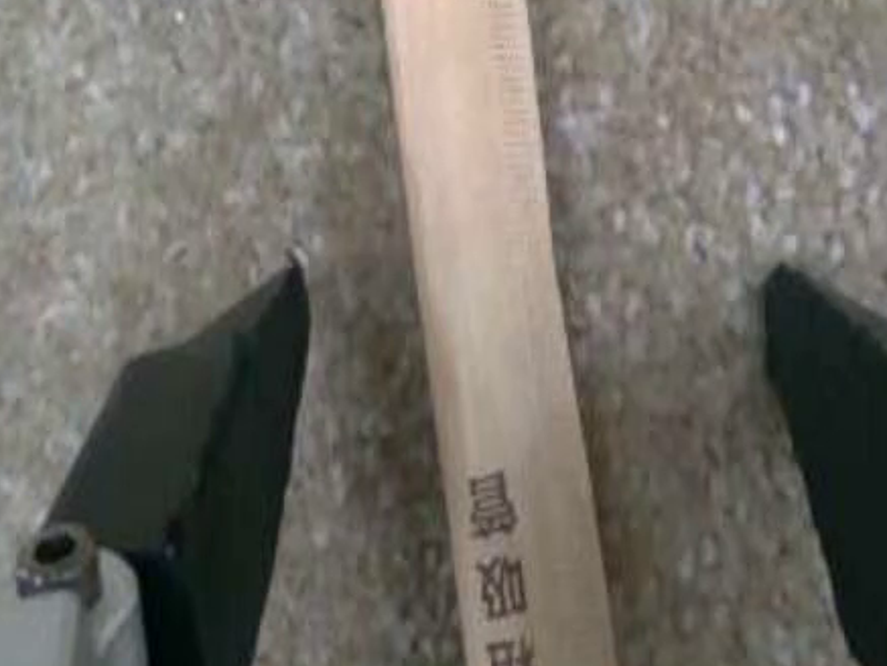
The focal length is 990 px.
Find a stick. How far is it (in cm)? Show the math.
Location: (488, 289)
Edge pixels: (420, 311), (561, 293)
Size in pixels = sqrt((561 - 420)^2 + (311 - 293)^2) = 142 px
Actual size ≈ 1.8 cm
Distance from the camera = focal length * actual size / size in pixels = 990 * 1.8 / 142 = 12.5 cm
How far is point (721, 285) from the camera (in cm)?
13.0
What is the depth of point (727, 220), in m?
0.129
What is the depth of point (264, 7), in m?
0.142
